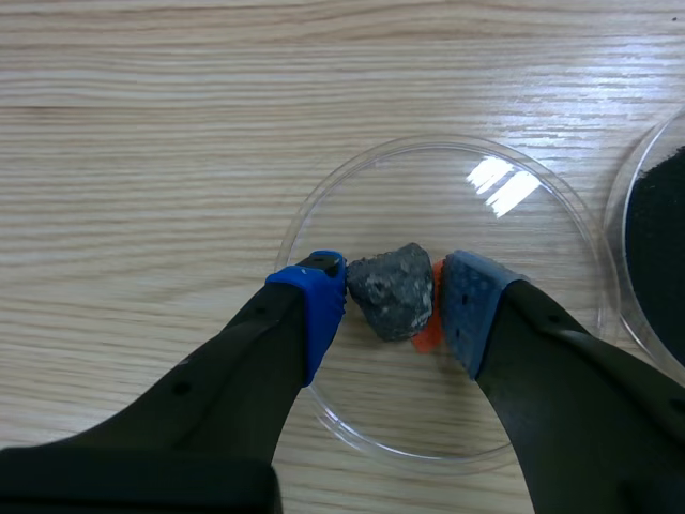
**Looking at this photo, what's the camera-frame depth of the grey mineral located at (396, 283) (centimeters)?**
12 cm.

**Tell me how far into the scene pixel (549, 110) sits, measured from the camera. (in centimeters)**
12 cm.

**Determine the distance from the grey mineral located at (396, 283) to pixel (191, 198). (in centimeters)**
7 cm.

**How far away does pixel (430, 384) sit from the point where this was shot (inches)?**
5 in.

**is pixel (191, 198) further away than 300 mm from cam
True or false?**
False.

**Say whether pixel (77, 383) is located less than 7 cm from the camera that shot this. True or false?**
False.

